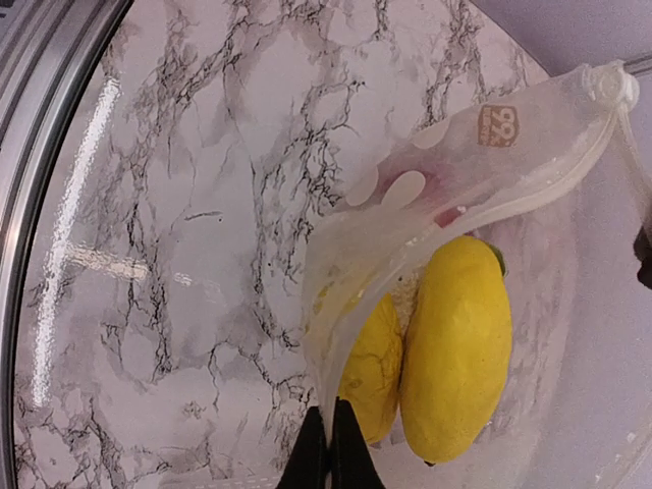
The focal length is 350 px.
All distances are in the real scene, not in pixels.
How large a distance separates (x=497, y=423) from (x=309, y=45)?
1.659 ft

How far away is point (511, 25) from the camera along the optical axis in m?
0.473

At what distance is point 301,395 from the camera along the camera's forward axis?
0.904 feet

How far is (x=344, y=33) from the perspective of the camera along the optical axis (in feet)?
1.000

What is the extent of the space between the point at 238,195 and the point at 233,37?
0.457ft

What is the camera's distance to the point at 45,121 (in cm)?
19.5

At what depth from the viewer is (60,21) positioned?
0.194 meters

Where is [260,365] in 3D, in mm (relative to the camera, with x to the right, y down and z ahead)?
(-45, 97, 262)

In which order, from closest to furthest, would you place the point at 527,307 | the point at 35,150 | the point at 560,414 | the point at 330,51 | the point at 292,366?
the point at 35,150, the point at 292,366, the point at 330,51, the point at 527,307, the point at 560,414

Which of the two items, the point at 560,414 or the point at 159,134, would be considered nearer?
the point at 159,134

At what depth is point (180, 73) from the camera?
0.788 ft

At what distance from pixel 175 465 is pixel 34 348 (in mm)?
143

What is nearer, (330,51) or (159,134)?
(159,134)

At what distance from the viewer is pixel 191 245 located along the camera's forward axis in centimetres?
24.3

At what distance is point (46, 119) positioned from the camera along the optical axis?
0.196 meters

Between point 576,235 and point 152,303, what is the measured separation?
621 millimetres

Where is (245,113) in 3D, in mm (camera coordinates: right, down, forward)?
(-58, -102, 262)
